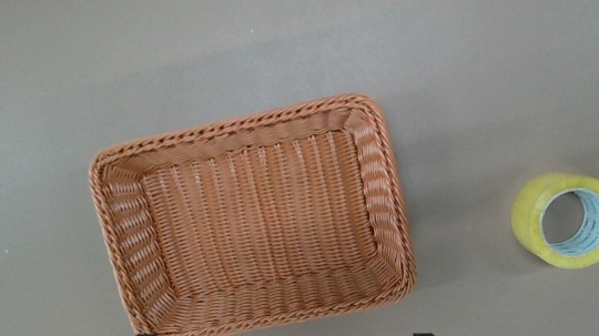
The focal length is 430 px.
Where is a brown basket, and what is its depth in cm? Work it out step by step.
Position in the image: (111, 242)
Opposite edges: (109, 255), (400, 191)
Size in pixels = sqrt((400 - 109)^2 + (255 - 191)^2) = 298 px
Actual size: about 34.1 cm
Distance from the camera = focal length * actual size / size in pixels = 430 * 34.1 / 298 = 49.2 cm
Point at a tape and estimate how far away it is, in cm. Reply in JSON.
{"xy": [569, 221], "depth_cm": 53.9}
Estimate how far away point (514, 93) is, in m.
0.521
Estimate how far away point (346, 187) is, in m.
0.534
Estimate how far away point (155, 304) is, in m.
0.531
